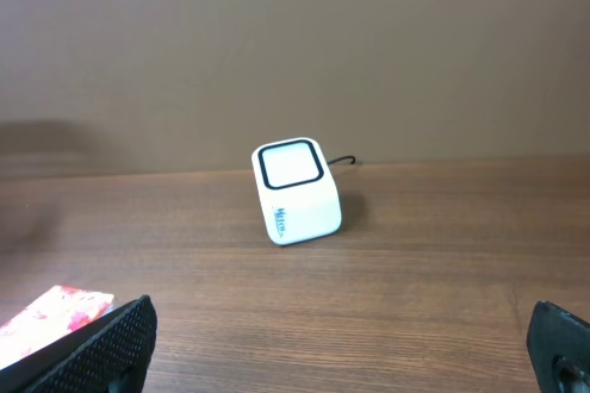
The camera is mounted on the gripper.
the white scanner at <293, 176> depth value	46cm.
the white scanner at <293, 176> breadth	9cm.
